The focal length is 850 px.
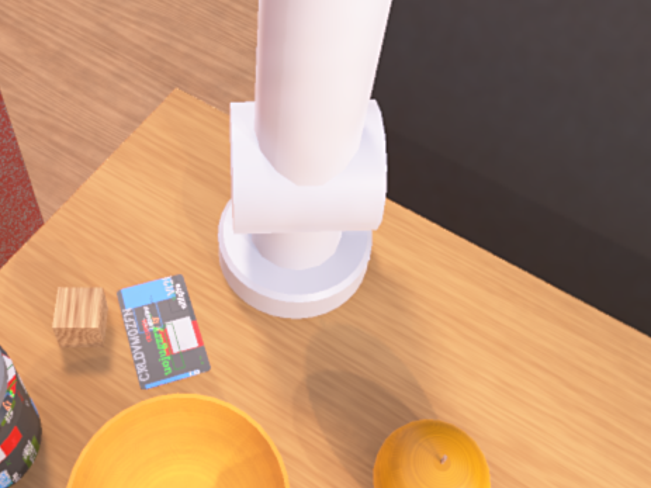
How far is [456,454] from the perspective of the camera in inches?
21.77

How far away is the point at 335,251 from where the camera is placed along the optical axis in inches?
26.09

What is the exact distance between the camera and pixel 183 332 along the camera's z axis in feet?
2.140

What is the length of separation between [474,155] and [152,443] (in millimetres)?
506

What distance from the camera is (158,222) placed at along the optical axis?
2.304 ft

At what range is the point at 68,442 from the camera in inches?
23.68

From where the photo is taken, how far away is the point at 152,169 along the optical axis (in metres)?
0.730

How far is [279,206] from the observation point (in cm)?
56.0

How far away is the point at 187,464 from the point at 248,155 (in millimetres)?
221

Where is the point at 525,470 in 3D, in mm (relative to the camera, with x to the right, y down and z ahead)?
(141, 159, 624)

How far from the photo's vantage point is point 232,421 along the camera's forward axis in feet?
1.926

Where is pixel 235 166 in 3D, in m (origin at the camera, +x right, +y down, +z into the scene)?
(-0.058, -0.050, 0.545)

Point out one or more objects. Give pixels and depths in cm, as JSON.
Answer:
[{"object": "block", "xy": [80, 317], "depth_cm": 61.6}, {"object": "card", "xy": [162, 332], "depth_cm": 65.1}]
